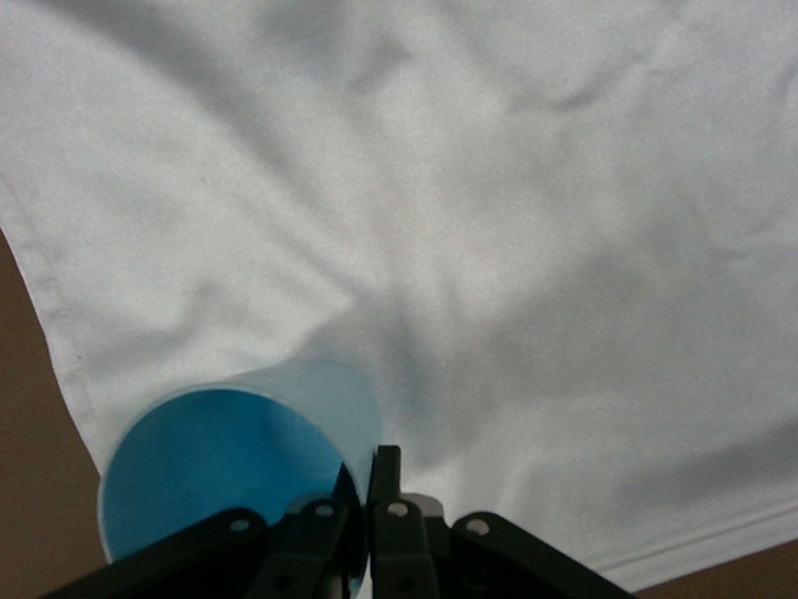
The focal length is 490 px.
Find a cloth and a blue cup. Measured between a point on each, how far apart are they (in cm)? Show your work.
Cloth: at (516, 209), depth ≈ 20.7 cm
Blue cup: at (258, 439), depth ≈ 19.9 cm
Difference across the image ≈ 14.5 cm
Depth difference = 20.7 - 19.9 = 0.8 cm
Straight-line distance = sqrt(difference across the image^2 + depth difference^2) = sqrt(14.5^2 + 0.8^2) = 14.5 cm
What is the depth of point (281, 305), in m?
0.209
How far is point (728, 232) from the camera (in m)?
0.207
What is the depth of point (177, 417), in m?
0.157
